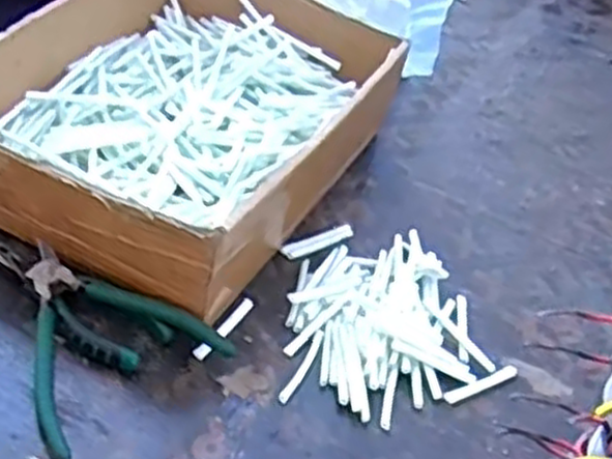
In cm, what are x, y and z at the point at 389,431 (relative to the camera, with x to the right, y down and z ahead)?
(5.0, 12.2, 49.2)

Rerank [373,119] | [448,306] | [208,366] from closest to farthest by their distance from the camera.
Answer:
[208,366] < [448,306] < [373,119]

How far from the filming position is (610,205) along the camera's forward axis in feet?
2.374

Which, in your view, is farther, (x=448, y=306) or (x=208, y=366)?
(x=448, y=306)

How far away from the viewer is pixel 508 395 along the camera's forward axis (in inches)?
21.02

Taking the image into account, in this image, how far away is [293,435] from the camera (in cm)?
47.7

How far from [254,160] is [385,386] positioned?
195 mm

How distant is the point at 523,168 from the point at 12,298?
452mm

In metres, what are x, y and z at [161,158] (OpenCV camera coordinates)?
(-0.108, -0.053, 0.601)

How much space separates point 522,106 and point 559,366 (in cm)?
33.1

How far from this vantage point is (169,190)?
58.4cm

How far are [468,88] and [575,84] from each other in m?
0.116

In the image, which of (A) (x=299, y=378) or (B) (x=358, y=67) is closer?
(A) (x=299, y=378)

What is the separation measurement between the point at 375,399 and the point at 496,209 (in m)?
0.243

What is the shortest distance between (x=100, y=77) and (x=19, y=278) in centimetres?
21.7

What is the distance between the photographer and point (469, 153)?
0.745 metres

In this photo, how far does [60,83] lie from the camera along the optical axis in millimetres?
631

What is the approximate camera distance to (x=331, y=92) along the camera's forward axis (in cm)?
67.6

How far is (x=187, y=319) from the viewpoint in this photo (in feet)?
1.626

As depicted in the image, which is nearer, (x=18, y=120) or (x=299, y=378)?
(x=299, y=378)

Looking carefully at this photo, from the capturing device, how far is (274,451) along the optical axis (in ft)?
1.528

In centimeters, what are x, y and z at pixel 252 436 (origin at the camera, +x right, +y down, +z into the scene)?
(-3.2, 12.2, 47.0)

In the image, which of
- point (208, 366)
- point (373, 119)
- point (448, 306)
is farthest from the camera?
point (373, 119)
